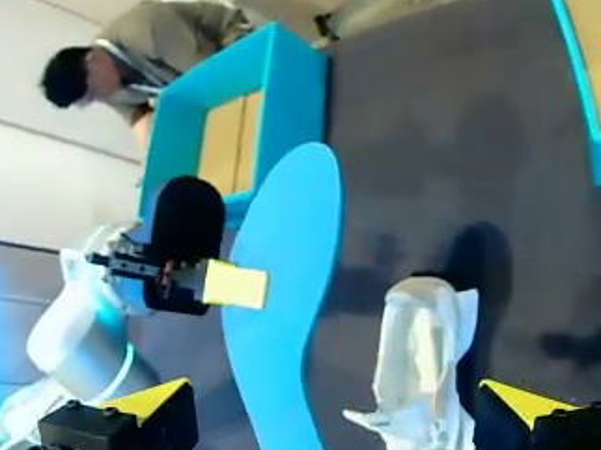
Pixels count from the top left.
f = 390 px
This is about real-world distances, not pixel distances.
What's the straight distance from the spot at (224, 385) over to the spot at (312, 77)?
roughly 58.9 cm

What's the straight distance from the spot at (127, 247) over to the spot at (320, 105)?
roughly 46.0 cm

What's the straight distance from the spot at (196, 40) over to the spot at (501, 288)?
roughly 120.0 cm

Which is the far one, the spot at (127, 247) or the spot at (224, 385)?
the spot at (224, 385)

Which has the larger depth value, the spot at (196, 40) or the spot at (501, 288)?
the spot at (196, 40)

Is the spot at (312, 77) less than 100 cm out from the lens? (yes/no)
yes

